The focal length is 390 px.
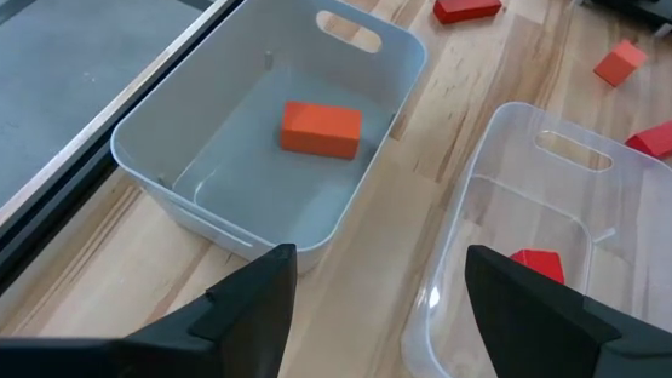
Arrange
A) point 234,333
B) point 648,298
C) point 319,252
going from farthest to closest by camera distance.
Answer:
point 648,298 → point 319,252 → point 234,333

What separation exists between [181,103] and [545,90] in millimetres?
354

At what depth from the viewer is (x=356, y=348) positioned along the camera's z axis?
0.860 ft

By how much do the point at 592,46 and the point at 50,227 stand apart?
0.561 m

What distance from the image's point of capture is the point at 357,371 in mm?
256

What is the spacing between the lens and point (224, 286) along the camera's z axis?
78 millimetres

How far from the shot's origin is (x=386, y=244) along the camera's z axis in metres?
0.301

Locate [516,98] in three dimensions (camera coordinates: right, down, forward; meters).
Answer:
(0.184, -0.092, 0.391)

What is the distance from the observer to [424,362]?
0.241 meters

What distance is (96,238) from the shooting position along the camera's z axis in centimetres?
27.8

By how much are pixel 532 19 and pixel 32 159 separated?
54.63 inches

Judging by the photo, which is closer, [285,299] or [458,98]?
[285,299]

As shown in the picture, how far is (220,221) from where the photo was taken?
0.708 ft

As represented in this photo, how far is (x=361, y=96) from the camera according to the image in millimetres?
362

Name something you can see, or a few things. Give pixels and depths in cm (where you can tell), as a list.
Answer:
- clear plastic tray (641, 216)
- deep red block (536, 265)
- white plastic tray (205, 156): 31.5 cm

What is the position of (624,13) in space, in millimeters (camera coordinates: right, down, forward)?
(369, -224, 485)

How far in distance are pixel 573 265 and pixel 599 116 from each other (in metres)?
0.181
